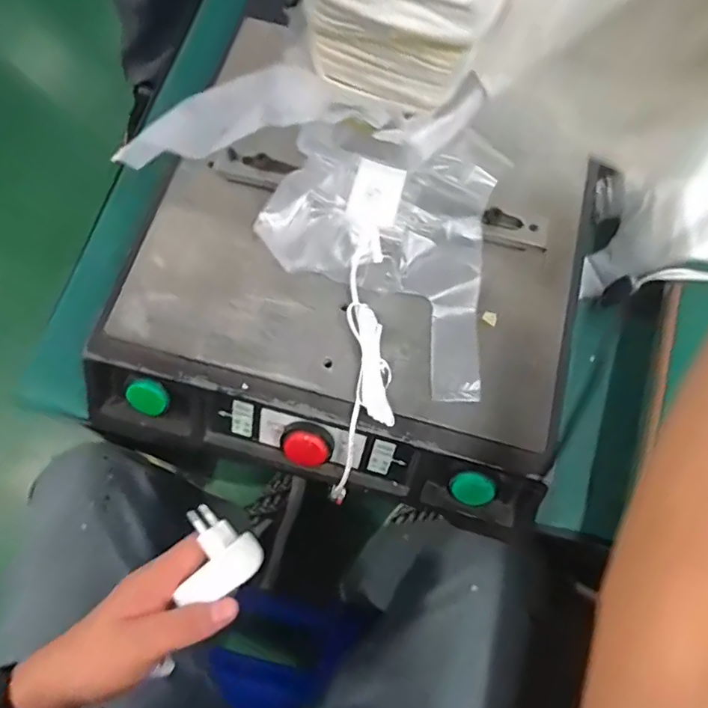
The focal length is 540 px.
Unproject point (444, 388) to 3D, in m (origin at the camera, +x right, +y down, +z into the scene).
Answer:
(0.071, 0.027, 0.421)

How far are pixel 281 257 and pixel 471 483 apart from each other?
0.239m

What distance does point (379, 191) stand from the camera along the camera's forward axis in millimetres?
436

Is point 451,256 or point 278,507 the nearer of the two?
point 451,256

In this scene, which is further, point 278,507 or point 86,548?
point 278,507

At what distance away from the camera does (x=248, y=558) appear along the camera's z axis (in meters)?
0.392

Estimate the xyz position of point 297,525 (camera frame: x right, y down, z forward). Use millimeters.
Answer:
(-110, 334, 1046)

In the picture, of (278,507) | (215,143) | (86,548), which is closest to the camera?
(215,143)

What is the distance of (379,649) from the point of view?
0.577 m

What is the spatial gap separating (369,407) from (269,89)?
22.2 centimetres

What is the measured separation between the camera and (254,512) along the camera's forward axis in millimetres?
1004

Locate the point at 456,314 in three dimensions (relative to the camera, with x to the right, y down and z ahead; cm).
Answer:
(8.3, -3.2, 43.5)

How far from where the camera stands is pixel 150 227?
0.452m

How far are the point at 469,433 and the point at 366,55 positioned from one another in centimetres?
26.8

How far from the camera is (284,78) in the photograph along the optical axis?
0.292 m

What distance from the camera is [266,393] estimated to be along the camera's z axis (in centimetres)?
42.4

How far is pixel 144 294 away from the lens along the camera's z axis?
435mm

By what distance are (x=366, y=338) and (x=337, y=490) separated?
0.457ft

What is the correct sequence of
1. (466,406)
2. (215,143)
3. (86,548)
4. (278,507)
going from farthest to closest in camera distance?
(278,507)
(86,548)
(466,406)
(215,143)

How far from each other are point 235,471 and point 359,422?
2.234 feet

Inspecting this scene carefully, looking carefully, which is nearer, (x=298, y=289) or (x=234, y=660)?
(x=298, y=289)

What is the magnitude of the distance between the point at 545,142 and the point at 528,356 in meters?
0.212

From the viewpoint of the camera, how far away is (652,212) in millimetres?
501
